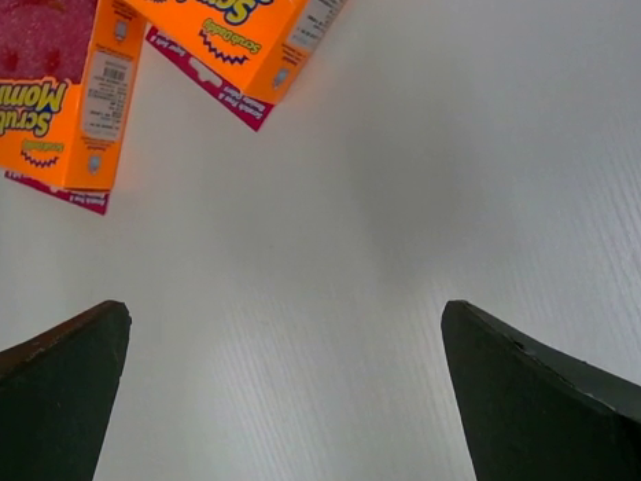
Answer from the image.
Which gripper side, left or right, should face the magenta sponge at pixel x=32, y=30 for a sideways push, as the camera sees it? left
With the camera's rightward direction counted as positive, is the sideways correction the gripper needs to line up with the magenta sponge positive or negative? negative
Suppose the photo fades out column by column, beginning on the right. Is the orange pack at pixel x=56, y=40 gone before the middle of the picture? no
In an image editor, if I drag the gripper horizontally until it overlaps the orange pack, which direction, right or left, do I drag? left
